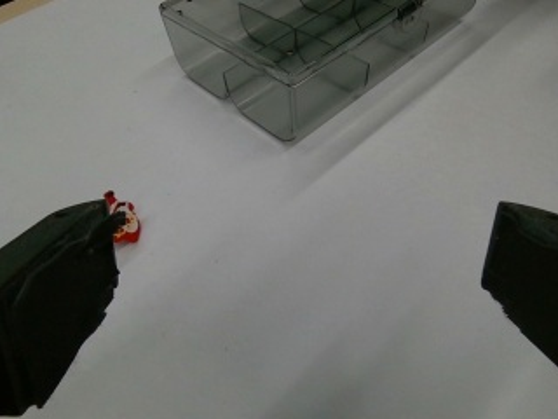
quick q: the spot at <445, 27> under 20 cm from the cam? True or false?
False
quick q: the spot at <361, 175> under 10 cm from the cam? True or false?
False
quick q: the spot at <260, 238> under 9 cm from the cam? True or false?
False
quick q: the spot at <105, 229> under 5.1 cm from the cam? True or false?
False
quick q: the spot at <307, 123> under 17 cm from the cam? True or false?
False
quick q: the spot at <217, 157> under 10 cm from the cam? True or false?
False
